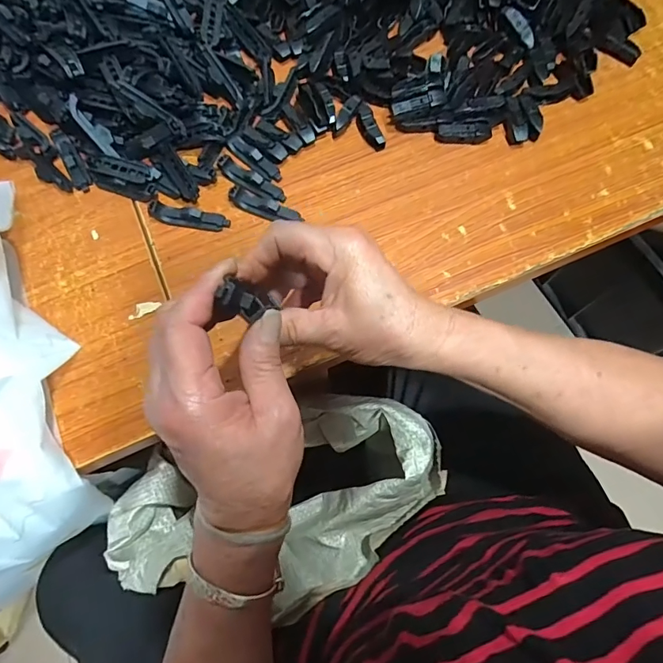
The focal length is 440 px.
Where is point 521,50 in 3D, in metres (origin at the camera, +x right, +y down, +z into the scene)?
(0.204, -0.302, 0.476)

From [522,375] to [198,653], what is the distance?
0.789 ft

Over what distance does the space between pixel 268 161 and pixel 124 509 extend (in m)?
0.39

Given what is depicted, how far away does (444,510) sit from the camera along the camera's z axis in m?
0.43

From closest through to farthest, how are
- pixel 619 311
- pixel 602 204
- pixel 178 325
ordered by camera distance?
pixel 178 325 < pixel 602 204 < pixel 619 311

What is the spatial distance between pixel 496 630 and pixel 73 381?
14.53 inches

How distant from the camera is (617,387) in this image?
275 mm

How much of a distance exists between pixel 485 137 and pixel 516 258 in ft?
0.44

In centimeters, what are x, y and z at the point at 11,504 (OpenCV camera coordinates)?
(-24.9, 13.4, 34.5)

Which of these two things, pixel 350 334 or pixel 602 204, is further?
pixel 602 204

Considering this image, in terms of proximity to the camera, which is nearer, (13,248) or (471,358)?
(471,358)

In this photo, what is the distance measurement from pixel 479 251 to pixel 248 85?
0.979ft

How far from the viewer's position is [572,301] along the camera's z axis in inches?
37.79

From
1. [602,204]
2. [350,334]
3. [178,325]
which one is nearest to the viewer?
[178,325]

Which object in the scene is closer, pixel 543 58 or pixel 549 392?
pixel 549 392

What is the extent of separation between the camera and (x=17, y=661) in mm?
830

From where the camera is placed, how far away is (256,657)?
9.99 inches

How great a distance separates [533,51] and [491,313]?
0.66m

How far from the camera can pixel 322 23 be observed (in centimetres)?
47.5

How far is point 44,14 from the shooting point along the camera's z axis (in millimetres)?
436

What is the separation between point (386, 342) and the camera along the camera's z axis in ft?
0.84

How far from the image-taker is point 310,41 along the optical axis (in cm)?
47.2

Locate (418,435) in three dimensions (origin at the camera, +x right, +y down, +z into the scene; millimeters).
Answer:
(82, 99, 422)
